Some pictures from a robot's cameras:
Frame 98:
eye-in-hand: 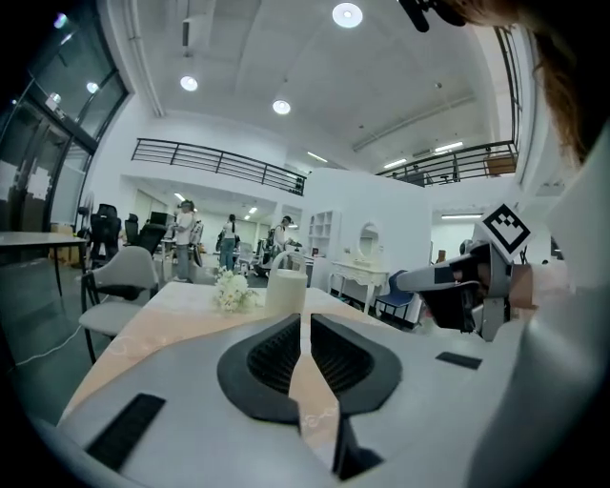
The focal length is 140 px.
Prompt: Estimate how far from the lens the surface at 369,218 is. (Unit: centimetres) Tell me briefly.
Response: The surface at 369,218 is at a depth of 261 centimeters.

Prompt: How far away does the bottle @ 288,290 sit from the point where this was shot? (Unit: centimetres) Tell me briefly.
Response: The bottle @ 288,290 is at a depth of 20 centimeters.

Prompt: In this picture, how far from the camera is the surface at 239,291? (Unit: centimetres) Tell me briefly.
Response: Relative to the camera, the surface at 239,291 sits at a depth of 42 centimeters.

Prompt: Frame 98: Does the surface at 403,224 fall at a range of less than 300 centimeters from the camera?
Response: yes

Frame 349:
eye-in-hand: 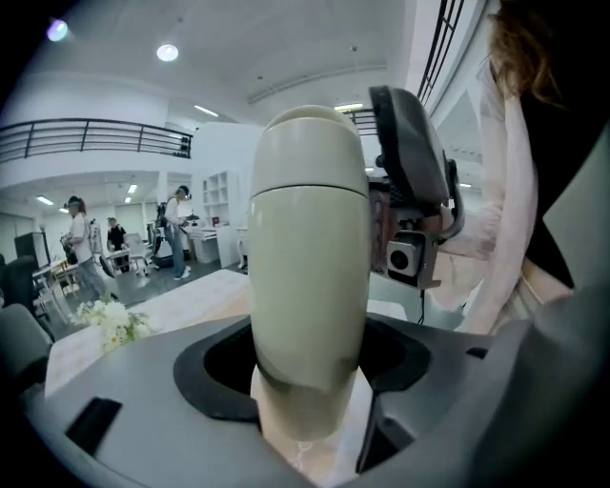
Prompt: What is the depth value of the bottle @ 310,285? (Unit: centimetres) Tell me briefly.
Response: Seen from the camera, the bottle @ 310,285 lies at a depth of 10 centimeters.

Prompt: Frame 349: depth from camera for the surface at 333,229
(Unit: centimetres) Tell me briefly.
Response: The depth of the surface at 333,229 is 10 centimeters.

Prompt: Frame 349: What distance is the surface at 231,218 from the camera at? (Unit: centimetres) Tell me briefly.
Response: Looking through the camera, the surface at 231,218 is about 265 centimeters away.

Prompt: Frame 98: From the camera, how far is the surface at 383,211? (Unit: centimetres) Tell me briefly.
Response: The surface at 383,211 sits 238 centimeters from the camera.

